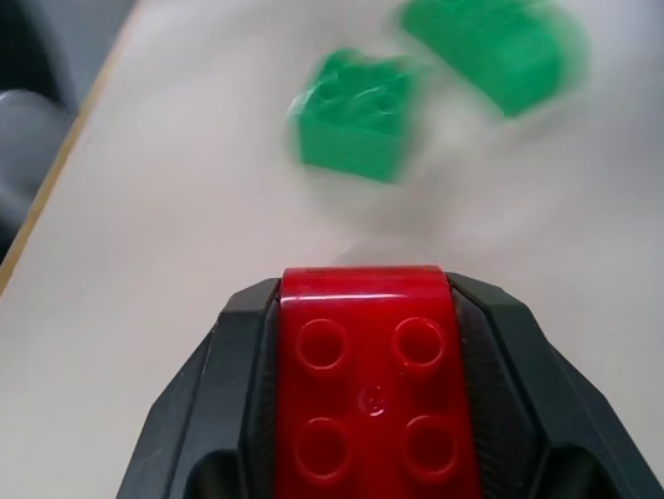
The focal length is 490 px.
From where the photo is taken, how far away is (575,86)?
0.16 m

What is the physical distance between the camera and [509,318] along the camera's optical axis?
72mm

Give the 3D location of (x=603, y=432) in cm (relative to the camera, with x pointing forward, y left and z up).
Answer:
(5.9, -3.3, -2.2)

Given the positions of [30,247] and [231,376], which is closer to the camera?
[231,376]

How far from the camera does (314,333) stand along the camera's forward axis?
0.08 m

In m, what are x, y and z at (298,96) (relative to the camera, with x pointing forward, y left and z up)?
(0.163, 0.011, 0.051)

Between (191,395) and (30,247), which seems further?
(30,247)

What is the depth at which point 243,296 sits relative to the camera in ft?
0.28

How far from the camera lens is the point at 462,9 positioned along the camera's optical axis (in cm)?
15.8

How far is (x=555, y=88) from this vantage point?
0.511ft

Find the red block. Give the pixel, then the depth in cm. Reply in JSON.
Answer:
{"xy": [376, 416], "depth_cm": 7.5}

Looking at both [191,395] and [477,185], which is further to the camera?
[477,185]

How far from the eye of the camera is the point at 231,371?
0.07 m

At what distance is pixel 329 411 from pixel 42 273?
0.10 m

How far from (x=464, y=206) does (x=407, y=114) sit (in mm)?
31

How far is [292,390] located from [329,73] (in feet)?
0.31

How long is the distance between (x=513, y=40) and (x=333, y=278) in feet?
0.35

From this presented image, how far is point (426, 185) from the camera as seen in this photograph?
14.6cm
